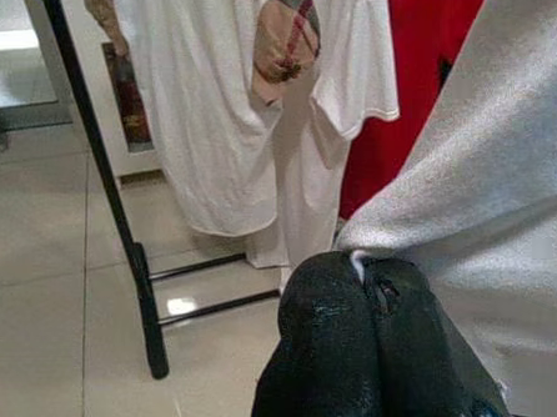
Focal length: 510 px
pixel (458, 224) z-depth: 3.2 in
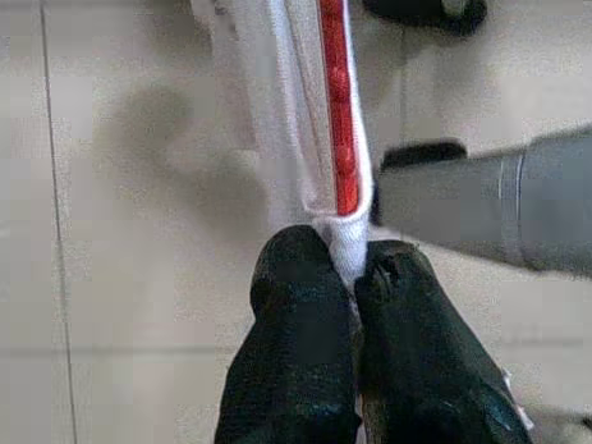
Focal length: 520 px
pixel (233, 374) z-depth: 2.7 in
